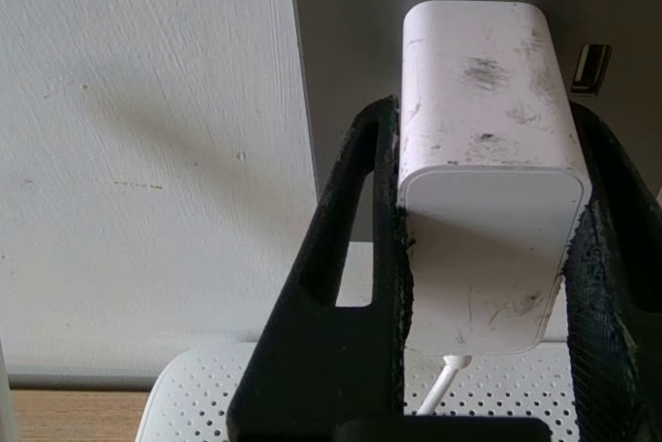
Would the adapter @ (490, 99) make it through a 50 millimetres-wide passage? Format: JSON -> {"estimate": true}
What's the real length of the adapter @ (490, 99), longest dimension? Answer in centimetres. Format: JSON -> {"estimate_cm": 7.1}
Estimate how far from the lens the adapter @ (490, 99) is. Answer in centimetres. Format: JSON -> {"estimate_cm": 10.3}
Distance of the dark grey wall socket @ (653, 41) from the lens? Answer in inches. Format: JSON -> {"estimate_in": 5.0}
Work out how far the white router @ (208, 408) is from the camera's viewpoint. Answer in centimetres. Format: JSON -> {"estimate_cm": 20.3}
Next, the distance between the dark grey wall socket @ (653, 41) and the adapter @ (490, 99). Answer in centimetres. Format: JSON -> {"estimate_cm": 4.5}
